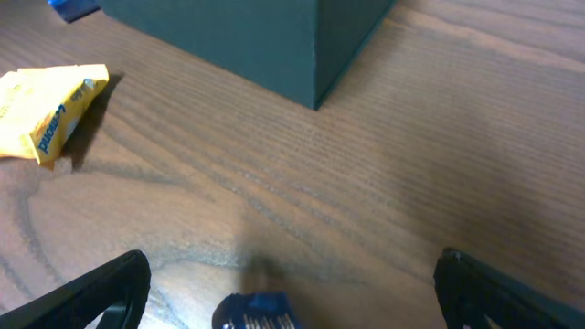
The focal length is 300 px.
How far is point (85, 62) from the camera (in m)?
0.222
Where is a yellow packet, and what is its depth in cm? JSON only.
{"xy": [47, 95], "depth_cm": 17.5}
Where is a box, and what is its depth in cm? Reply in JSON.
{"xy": [287, 42], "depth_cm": 15.2}
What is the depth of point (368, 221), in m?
0.153
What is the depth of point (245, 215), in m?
0.159
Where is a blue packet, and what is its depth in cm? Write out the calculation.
Location: (260, 311)
Endpoints: (216, 310), (292, 310)
Span in the image = 292 − 216 = 76 px
Actual span ≈ 3.1 cm
Distance = focal length × actual span ÷ span in the image = 300 × 3.1 ÷ 76 = 12.2 cm
